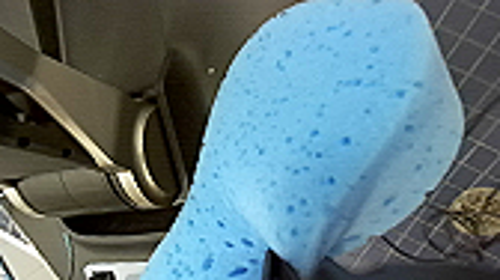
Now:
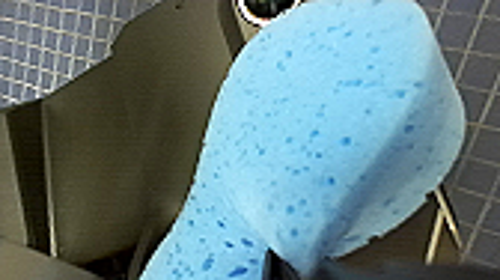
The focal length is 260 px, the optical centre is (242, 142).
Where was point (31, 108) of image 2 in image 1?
out of view
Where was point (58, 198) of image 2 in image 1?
[71, 44]
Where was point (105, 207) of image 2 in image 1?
[119, 54]
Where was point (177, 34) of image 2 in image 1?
out of view
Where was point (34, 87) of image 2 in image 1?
out of view
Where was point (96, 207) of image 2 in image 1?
[110, 54]
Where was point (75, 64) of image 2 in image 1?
out of view
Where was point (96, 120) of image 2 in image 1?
out of view
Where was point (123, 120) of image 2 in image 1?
out of view
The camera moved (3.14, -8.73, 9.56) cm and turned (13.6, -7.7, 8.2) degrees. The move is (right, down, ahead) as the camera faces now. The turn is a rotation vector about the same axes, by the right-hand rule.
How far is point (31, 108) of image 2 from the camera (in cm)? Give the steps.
Match in image 1: out of view, so can't triangulate
Estimated depth ≈ 36.6 cm
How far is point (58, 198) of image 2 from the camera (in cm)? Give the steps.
Match in image 1: (71, 44)
Lens distortion: small
With the camera's turn undone = (71, 44) rotated by (-13.6, 7.7, -8.2) degrees = (117, 134)
Shift in y = 134 - 198 = -64 px
Pixels from centre = 134 - 142 = -8 px
Depth = (focal length × move down - pixels from centre × move ahead) / shift = (260 × (-8.73) - (-8) × 9.56) / (-64) = (-2269.8 - (-76.48)) / (-64) = -2193.32 / (-64) = 34.3 cm
